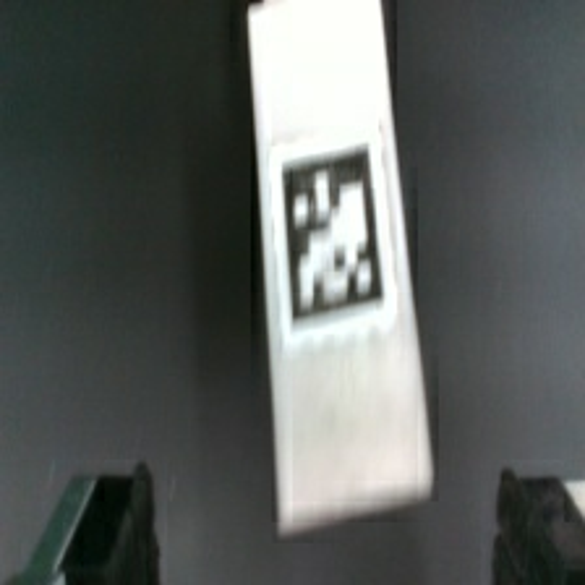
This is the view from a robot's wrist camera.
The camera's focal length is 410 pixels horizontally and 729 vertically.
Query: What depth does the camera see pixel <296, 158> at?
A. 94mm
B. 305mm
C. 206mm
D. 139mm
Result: A
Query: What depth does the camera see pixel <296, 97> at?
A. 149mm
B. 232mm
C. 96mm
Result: C
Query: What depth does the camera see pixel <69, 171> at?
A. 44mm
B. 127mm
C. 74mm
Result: B
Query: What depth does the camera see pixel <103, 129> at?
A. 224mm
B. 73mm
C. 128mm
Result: C
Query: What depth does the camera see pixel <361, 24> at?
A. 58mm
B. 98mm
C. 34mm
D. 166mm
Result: B
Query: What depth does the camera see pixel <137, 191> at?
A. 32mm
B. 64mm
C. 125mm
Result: C
